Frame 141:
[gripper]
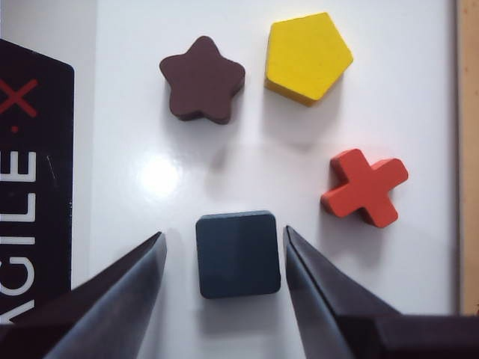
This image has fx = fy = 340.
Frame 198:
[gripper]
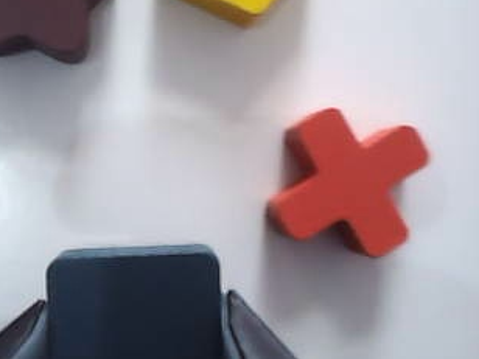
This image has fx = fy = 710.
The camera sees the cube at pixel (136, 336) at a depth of 11 cm.
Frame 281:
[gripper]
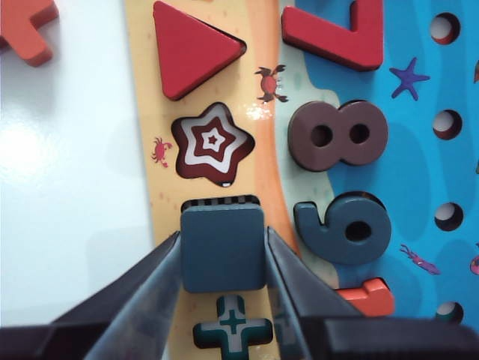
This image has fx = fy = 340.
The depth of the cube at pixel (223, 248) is 11 cm.
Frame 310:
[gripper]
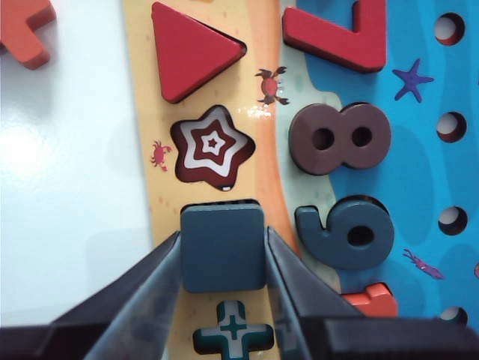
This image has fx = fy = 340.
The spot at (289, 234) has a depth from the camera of 15 cm.
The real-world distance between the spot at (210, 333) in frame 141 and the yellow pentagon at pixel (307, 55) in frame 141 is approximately 13 cm.
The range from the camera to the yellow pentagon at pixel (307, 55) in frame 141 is 14 cm.
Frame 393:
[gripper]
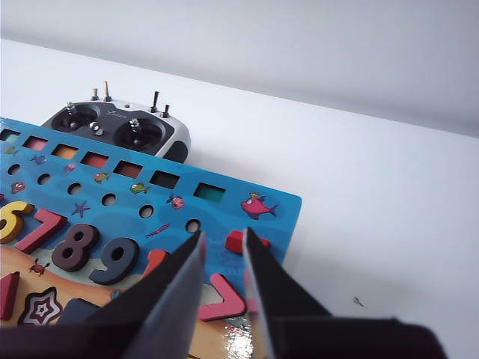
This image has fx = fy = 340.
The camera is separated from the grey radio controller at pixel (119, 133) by 37 cm.
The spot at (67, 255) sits 27 cm from the camera.
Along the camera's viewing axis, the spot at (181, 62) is 59 cm out.
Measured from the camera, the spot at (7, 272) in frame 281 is 14 cm away.
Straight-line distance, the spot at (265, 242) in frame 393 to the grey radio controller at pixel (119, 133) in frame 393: 21 cm.
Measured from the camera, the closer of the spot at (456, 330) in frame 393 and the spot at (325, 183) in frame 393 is the spot at (456, 330) in frame 393.
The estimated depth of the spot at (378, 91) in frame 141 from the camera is 15 cm.
